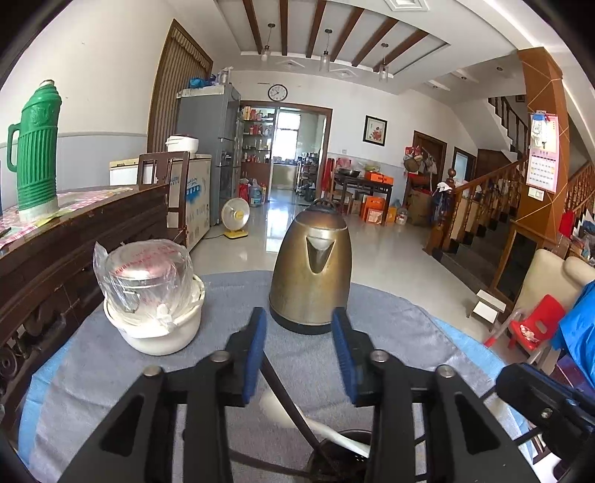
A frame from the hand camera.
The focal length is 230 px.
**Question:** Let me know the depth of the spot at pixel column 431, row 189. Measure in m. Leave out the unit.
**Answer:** 4.20

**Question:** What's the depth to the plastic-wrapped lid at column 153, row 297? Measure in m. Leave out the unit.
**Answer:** 0.25

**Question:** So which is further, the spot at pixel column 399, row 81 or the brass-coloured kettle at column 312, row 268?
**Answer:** spot at pixel column 399, row 81

